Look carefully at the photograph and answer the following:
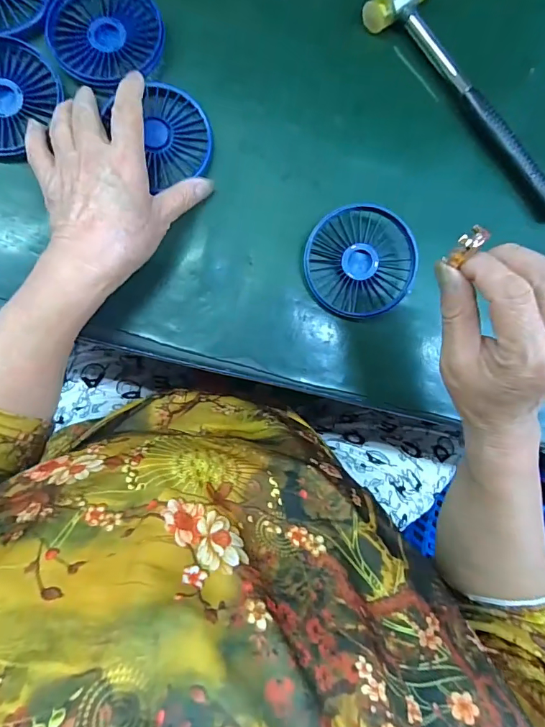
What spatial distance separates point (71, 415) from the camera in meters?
0.497

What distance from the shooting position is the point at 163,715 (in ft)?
0.513

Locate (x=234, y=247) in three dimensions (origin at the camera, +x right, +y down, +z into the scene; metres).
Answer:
(-0.031, -0.095, 0.348)

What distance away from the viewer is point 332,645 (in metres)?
0.200

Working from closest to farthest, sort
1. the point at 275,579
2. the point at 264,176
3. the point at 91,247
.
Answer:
1. the point at 275,579
2. the point at 91,247
3. the point at 264,176

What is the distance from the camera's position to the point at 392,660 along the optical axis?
0.208 meters

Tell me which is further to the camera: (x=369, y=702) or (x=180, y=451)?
(x=180, y=451)

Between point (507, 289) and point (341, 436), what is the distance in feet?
1.316

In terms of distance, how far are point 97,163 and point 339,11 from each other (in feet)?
0.830

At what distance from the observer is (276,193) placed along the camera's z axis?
0.350 m

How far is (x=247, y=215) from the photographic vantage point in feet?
1.143

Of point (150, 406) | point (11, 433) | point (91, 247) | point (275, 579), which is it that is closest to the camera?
point (275, 579)

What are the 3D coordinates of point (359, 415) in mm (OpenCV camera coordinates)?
(124, 73, 616)

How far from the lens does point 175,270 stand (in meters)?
0.339

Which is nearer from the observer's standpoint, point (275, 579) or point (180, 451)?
point (275, 579)

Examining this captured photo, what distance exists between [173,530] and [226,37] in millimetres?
371

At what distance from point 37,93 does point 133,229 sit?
0.524 ft

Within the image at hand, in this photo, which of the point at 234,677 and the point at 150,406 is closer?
the point at 234,677

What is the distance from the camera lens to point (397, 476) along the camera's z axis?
55.7cm

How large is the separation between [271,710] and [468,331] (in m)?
0.202

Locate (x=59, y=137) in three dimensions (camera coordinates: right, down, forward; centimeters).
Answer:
(-14.9, -15.8, 29.4)

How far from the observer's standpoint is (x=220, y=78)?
33.8cm

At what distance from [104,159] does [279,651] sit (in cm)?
29.2
